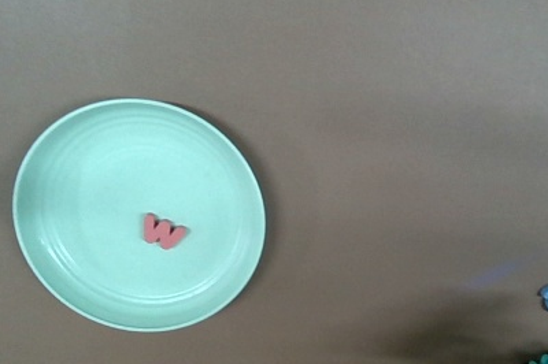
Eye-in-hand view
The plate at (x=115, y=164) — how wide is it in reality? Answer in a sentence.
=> Width-wise, the plate at (x=115, y=164) comes in at 199 millimeters.
